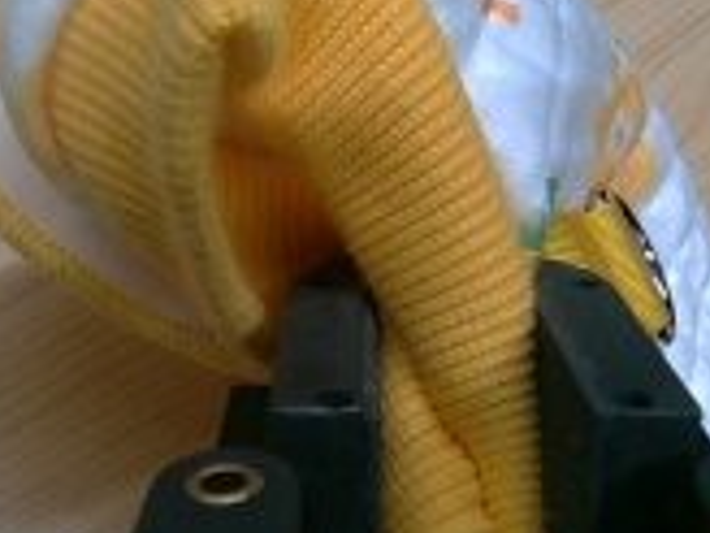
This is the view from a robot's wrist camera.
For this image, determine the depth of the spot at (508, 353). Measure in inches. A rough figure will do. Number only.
4
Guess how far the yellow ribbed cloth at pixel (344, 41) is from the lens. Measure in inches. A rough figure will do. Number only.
3
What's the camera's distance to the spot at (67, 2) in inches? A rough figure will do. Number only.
4
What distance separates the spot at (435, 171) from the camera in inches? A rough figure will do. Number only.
3
